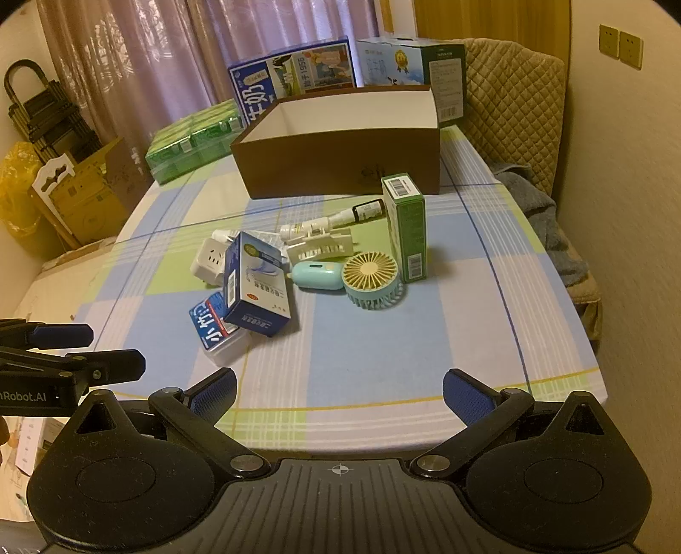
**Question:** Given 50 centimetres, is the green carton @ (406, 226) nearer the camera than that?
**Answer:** yes

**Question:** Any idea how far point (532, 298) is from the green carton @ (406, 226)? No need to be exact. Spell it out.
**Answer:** eighteen centimetres

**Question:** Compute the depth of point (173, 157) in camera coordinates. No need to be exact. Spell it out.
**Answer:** sixty-seven centimetres

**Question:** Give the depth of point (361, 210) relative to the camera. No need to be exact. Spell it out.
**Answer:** forty-six centimetres

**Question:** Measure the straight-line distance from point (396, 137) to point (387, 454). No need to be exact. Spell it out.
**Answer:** forty-one centimetres

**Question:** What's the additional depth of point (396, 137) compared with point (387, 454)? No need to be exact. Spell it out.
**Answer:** sixteen centimetres

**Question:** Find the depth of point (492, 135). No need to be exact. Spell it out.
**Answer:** seventy-seven centimetres

